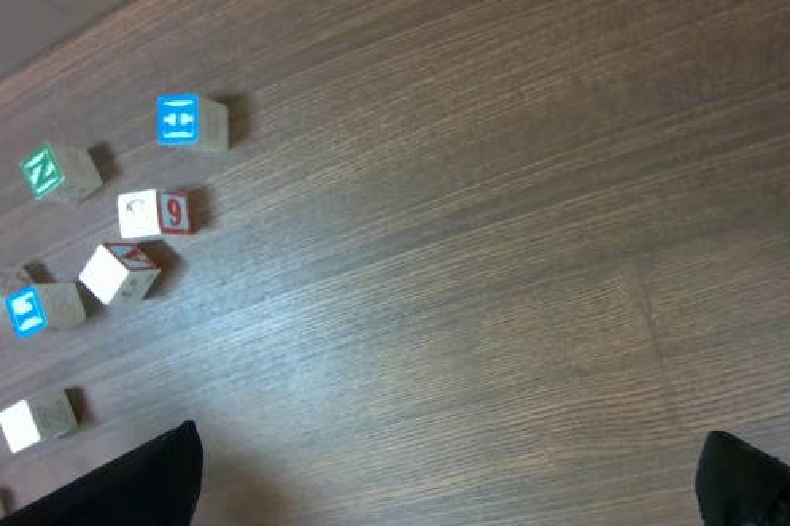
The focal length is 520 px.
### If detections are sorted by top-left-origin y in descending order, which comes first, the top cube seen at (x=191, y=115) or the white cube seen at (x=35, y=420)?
the white cube

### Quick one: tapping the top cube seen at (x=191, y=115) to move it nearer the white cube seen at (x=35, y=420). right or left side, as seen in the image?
right

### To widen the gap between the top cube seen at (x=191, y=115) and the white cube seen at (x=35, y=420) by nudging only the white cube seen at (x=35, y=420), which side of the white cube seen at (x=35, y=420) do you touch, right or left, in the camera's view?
right

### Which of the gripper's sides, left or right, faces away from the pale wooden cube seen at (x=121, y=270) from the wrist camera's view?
right

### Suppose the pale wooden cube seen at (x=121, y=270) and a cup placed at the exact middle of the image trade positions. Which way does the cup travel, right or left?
left

